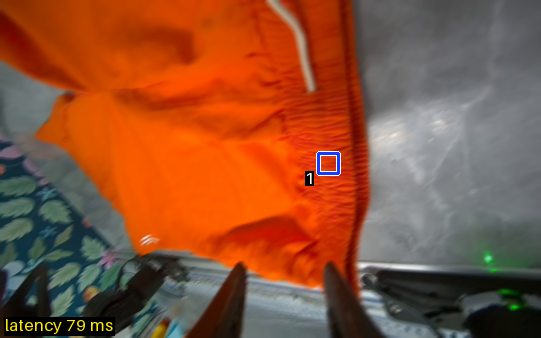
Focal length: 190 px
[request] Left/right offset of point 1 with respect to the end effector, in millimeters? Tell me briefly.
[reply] It's 35 millimetres to the right.
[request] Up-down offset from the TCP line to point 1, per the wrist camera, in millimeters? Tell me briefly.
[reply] Nudge it 26 millimetres up.
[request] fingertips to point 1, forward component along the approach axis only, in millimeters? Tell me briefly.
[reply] Roughly 61 millimetres.
